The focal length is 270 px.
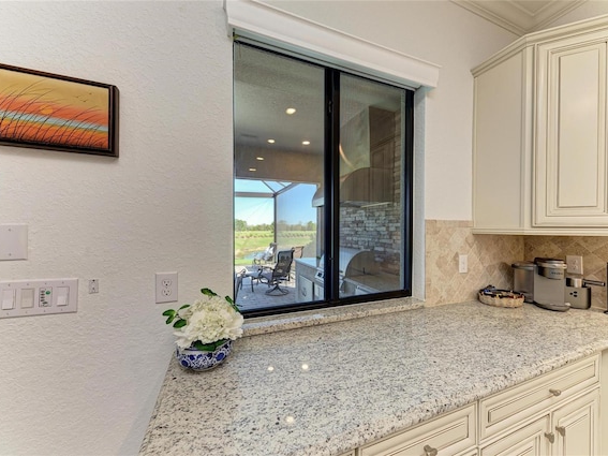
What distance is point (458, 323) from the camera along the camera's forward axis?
1.35 metres

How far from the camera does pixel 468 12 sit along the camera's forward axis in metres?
1.76

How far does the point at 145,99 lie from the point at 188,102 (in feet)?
0.51

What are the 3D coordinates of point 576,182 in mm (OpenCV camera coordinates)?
(1416, -234, 1374)

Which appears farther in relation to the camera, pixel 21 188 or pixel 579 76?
pixel 579 76

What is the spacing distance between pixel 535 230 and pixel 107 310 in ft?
6.82

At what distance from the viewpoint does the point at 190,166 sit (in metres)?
1.14

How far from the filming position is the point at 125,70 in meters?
1.05

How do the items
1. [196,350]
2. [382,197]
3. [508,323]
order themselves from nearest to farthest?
[196,350]
[508,323]
[382,197]

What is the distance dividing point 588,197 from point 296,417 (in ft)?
5.66

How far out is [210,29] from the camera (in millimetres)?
1165

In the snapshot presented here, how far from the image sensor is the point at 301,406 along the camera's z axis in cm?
72

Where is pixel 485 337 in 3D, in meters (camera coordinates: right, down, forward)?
(0.79, 0.48, 1.16)

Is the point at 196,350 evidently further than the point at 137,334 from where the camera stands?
No

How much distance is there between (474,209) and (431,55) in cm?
101

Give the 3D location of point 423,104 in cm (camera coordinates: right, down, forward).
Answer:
(73, -76, 164)

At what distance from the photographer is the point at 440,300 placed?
5.45 ft

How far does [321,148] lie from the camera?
150 centimetres

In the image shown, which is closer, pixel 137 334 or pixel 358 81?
pixel 137 334

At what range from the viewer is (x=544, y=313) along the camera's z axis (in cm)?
149

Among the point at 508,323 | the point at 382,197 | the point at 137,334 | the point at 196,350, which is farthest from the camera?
the point at 382,197

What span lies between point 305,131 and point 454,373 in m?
1.27

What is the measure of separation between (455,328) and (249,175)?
124 cm
